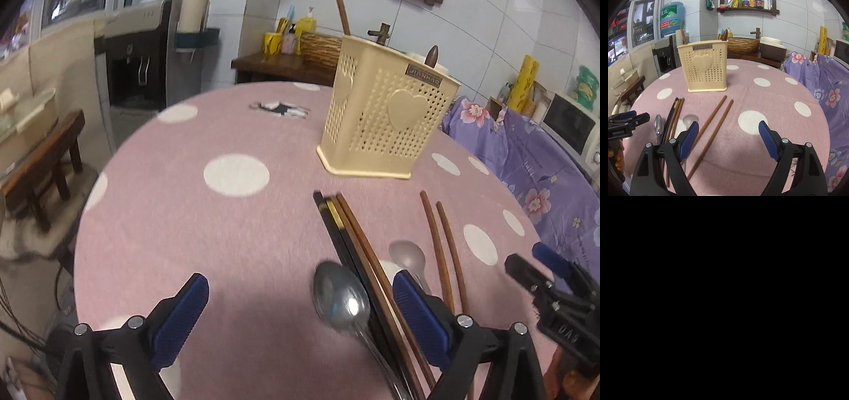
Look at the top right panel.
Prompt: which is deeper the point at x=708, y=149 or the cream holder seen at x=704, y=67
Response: the cream holder seen at x=704, y=67

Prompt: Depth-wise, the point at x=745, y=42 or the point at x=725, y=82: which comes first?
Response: the point at x=725, y=82

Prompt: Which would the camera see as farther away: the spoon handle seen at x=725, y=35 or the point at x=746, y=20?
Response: the point at x=746, y=20

